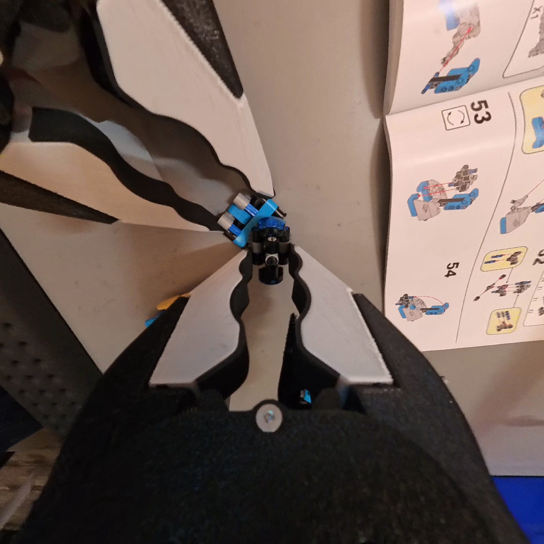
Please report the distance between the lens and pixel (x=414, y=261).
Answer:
0.16 m
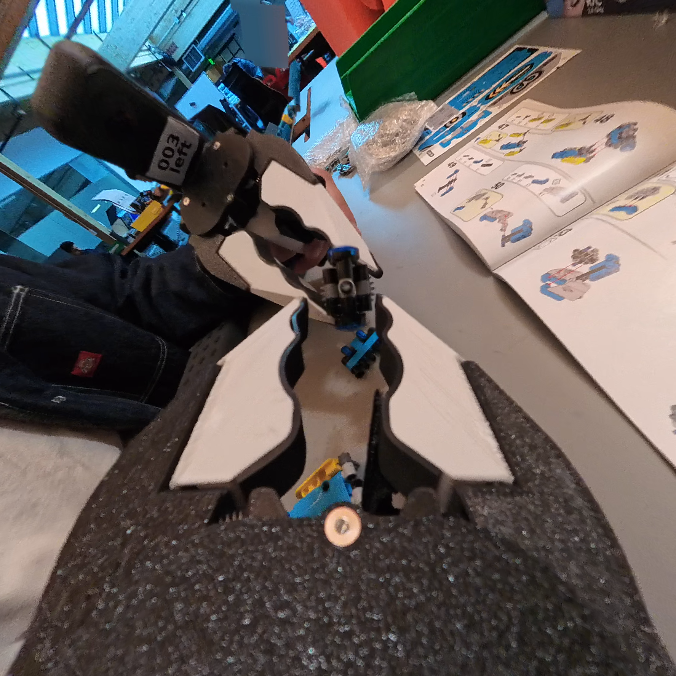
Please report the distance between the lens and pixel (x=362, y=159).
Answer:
0.39 m
